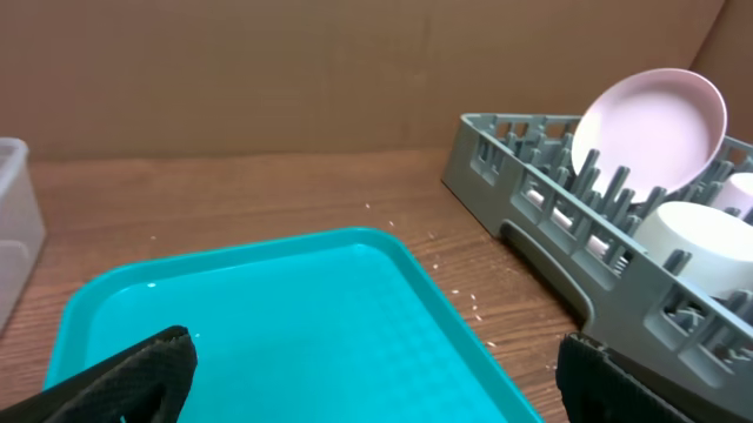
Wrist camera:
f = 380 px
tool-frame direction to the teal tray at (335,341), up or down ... down
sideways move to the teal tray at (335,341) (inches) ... 1.4 left
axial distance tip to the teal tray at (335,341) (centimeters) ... 16.8
